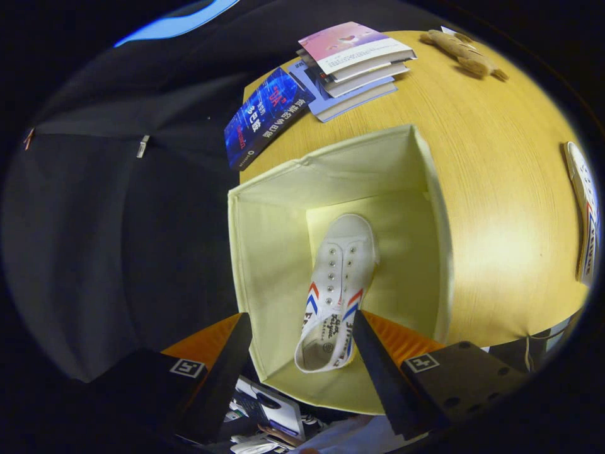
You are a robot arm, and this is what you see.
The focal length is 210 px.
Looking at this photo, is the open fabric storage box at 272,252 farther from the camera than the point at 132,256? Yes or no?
no

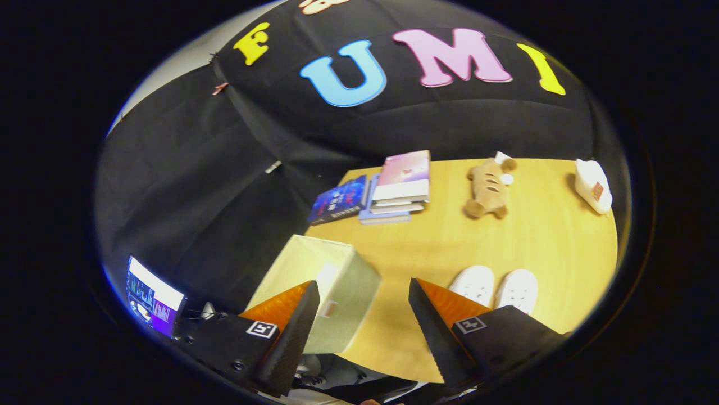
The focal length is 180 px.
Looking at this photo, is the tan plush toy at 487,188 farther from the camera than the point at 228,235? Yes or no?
no

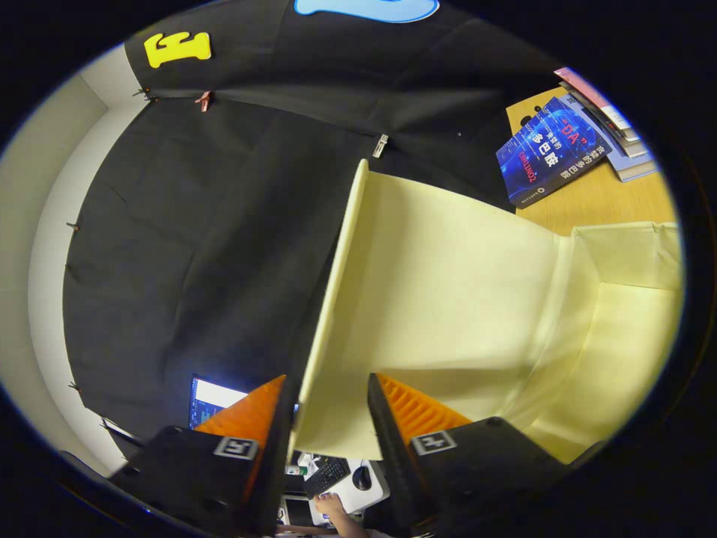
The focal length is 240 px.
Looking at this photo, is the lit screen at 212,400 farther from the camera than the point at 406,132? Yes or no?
no

